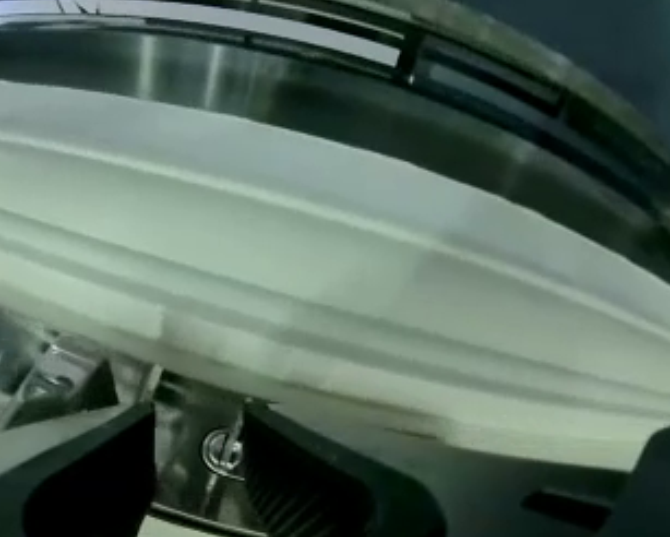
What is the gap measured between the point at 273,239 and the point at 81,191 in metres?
0.127

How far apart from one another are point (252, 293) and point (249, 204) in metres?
0.061

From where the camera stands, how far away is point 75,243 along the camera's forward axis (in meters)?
0.142

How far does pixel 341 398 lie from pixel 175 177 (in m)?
0.167

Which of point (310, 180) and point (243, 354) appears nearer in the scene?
point (243, 354)

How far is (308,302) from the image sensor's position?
182mm

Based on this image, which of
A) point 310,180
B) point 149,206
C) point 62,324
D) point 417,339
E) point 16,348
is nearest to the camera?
point 16,348

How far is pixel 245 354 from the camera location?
0.544 feet

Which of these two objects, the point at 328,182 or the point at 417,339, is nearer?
the point at 417,339

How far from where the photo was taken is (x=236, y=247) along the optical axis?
18.1 centimetres

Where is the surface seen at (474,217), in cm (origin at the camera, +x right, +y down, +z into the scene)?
(15.0, -5.2, 36.8)

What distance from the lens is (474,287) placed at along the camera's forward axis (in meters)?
0.235

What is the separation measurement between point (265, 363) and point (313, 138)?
291 mm

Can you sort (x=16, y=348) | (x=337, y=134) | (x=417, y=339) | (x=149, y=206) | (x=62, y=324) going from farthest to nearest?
(x=337, y=134)
(x=417, y=339)
(x=149, y=206)
(x=62, y=324)
(x=16, y=348)

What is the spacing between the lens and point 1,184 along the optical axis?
0.136 meters

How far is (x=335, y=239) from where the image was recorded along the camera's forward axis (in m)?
0.209

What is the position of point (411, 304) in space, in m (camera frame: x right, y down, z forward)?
(0.045, 0.021, 0.208)

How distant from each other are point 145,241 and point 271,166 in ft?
0.524

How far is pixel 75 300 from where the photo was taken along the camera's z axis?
140mm

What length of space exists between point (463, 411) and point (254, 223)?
17.0 cm

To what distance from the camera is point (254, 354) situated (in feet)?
0.547

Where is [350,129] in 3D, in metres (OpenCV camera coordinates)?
(0.025, -0.162, 0.387)
